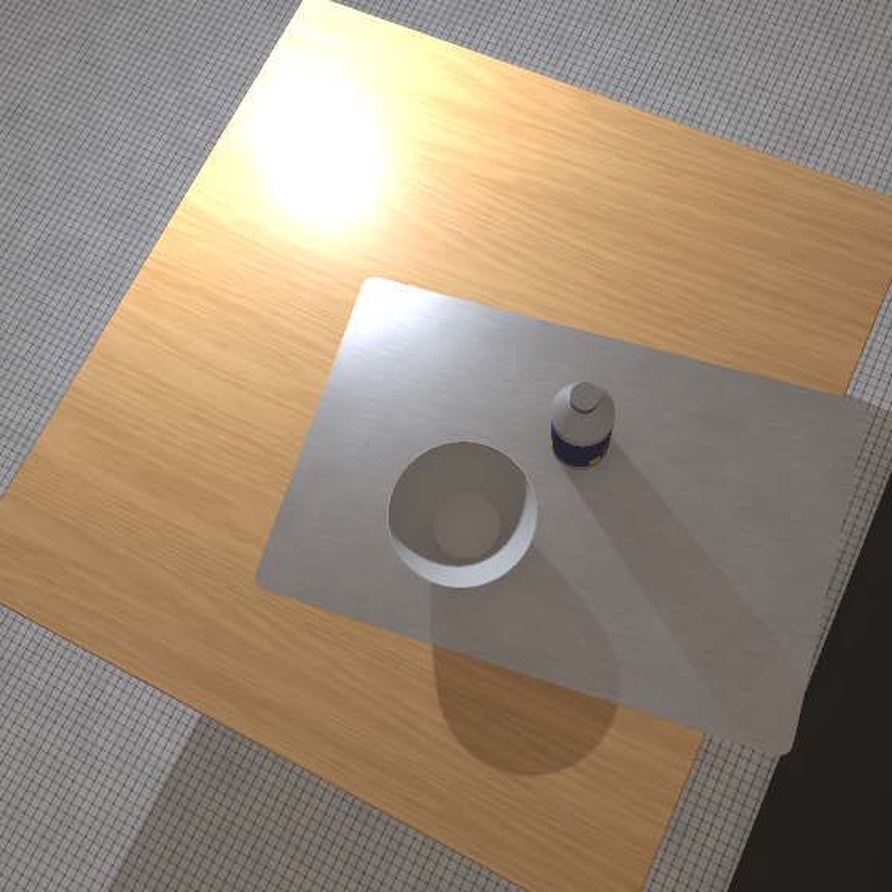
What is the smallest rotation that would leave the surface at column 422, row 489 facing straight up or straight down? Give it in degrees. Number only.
55
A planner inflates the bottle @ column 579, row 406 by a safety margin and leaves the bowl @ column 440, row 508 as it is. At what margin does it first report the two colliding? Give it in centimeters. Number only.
5.0
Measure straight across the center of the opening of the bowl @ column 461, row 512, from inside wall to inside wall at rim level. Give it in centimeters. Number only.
16.3
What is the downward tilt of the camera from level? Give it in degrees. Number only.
73
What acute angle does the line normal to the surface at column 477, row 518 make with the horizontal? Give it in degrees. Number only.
90
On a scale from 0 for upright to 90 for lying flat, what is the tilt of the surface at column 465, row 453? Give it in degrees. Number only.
27
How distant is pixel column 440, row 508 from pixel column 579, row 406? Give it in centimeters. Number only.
23.7
